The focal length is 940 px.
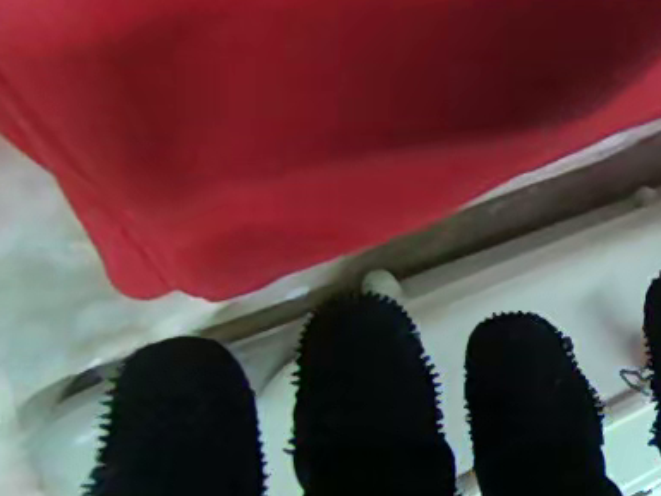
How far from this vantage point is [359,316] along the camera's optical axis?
11.3cm

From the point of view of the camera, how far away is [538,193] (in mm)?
245

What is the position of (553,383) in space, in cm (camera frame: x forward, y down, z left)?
(10.4, 1.5, -2.5)

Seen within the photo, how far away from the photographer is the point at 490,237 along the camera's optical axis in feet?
0.830

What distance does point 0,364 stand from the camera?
0.215 meters

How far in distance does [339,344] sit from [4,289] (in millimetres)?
98

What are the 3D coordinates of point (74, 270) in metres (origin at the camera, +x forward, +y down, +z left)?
(0.195, 0.005, 0.044)

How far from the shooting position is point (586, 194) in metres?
0.259

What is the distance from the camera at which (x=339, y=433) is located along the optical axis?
0.106m

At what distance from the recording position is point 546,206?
25.4 centimetres

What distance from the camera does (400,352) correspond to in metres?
0.111

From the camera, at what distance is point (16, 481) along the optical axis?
10.62 inches

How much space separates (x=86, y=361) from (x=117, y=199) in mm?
108

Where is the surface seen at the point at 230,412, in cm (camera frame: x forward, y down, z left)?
(11.2, 1.9, 1.0)
